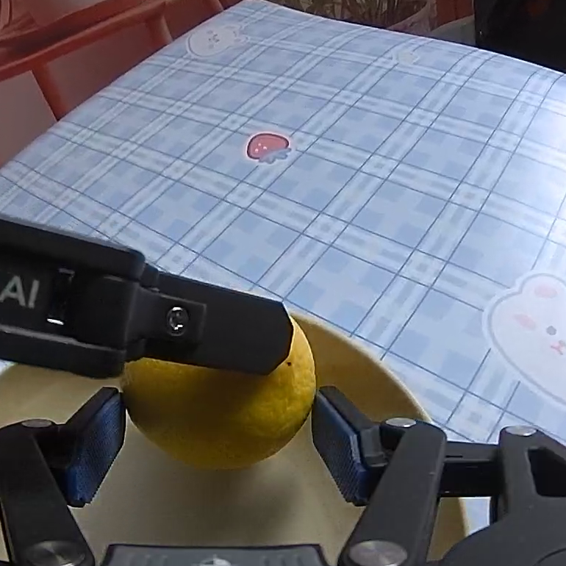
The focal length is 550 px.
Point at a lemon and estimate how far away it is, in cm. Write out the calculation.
Pixel: (212, 419)
Endpoints: (137, 427), (315, 382)
Apparent span = sqrt((315 - 137)^2 + (427 - 382)^2) = 184 px
True span: about 4.2 cm
Distance from the camera = focal length * true span / apparent span = 550 * 4.2 / 184 = 12.6 cm
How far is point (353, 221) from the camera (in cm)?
25.3
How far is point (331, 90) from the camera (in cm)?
33.2
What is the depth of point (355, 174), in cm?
27.4
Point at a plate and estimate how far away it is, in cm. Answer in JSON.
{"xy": [151, 498], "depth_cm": 17.3}
